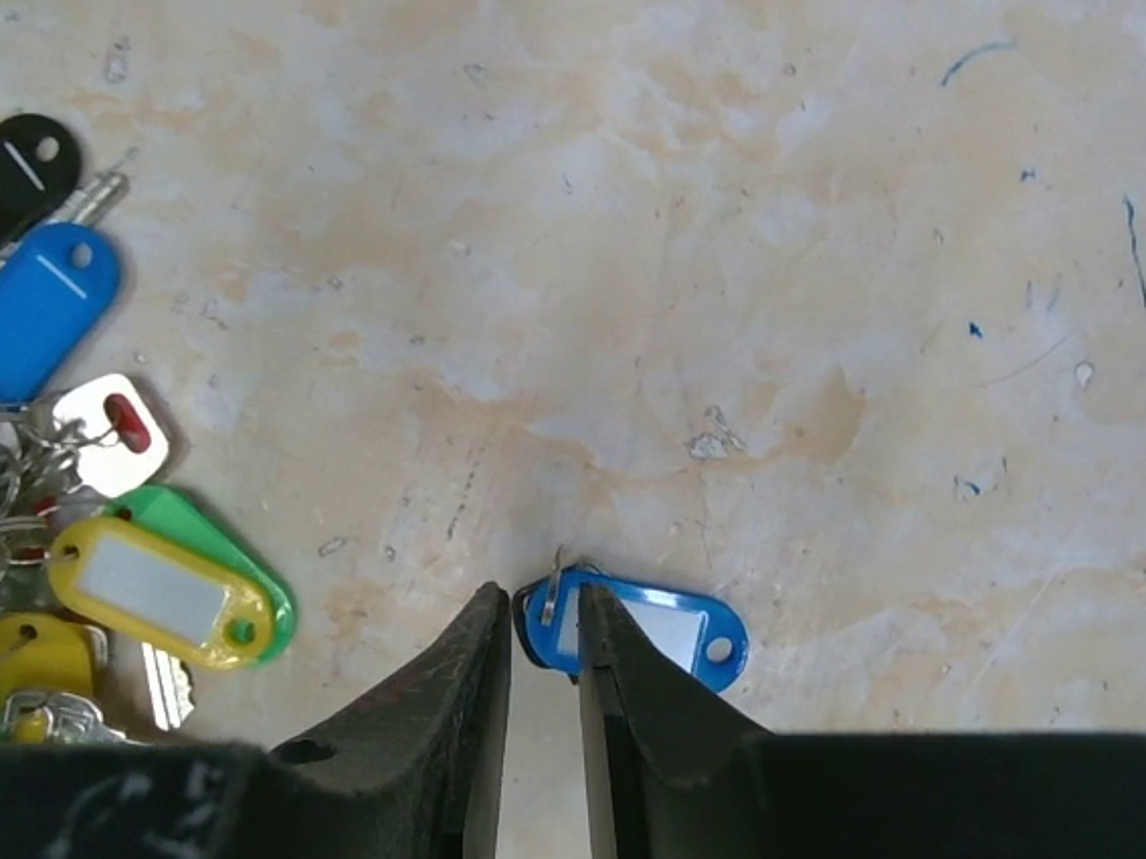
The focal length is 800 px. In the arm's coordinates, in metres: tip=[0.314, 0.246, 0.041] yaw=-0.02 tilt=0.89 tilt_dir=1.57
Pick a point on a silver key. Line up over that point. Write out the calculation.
Silver key: at (170, 686)
Going straight down, the gripper lands at: (552, 585)
Error right in the image ~ -0.086 m
Error up in the image ~ -0.024 m
Image right, in the arm's axes = (cos(yaw), sin(yaw)) = (cos(-0.02), sin(-0.02)) = (1.000, -0.020)
Image up, in the arm's axes = (-sin(yaw), cos(yaw)) = (0.020, 1.000)
Move = error right * image right + error up * image up = -0.086 * (1.000, -0.020) + (-0.024) * (0.020, 1.000) = (-0.086, -0.022) m
New position = tip + move = (0.314, 0.246) + (-0.086, -0.022) = (0.228, 0.224) m
Distance to move = sqrt((-0.086)**2 + (-0.022)**2) = 0.089 m
Lined up already (within 0.02 m)? 0.089 >= 0.02, so no
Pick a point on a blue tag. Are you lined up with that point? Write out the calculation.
Blue tag: at (57, 281)
Going straight down, the gripper lands at: (552, 585)
Error right in the image ~ -0.107 m
Error up in the image ~ 0.065 m
Image right, in the arm's axes = (cos(yaw), sin(yaw)) = (cos(-0.02), sin(-0.02)) = (1.000, -0.020)
Image up, in the arm's axes = (-sin(yaw), cos(yaw)) = (0.020, 1.000)
Move = error right * image right + error up * image up = -0.107 * (1.000, -0.020) + 0.065 * (0.020, 1.000) = (-0.106, 0.067) m
New position = tip + move = (0.314, 0.246) + (-0.106, 0.067) = (0.208, 0.313) m
Distance to move = sqrt((-0.106)**2 + 0.067**2) = 0.125 m
Lined up (within 0.02 m)? 0.125 >= 0.02, so no
